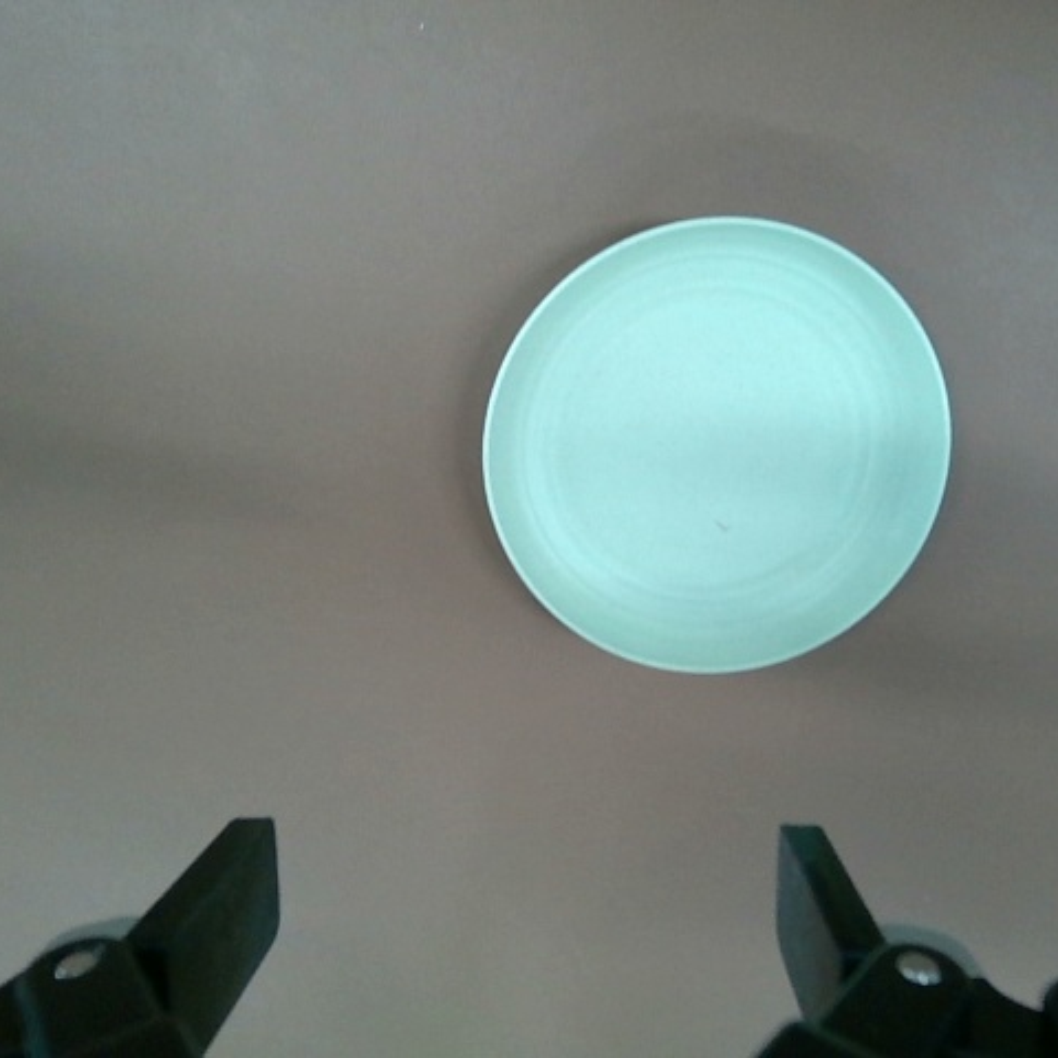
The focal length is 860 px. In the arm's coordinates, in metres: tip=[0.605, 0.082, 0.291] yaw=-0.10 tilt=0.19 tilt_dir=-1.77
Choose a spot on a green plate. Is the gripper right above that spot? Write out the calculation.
Green plate: at (719, 441)
Spot straight below the gripper: (574, 486)
Offset right in the image ≈ 0.072 m
Offset up in the image ≈ 0.021 m
Image right, in the arm's axes = (cos(yaw), sin(yaw)) = (cos(-0.10), sin(-0.10)) = (0.995, -0.100)
Image up, in the arm's axes = (-sin(yaw), cos(yaw)) = (0.100, 0.995)
Move = offset right · image right + offset up · image up = 0.072 · (0.995, -0.100) + 0.021 · (0.100, 0.995) = (0.074, 0.014) m
New position = tip + move = (0.605, 0.082) + (0.074, 0.014) = (0.679, 0.096) m
Distance to move = √(0.074² + 0.014²) = 0.075 m
Lined up (within 0.02 m)? 0.075 ≥ 0.02, so no
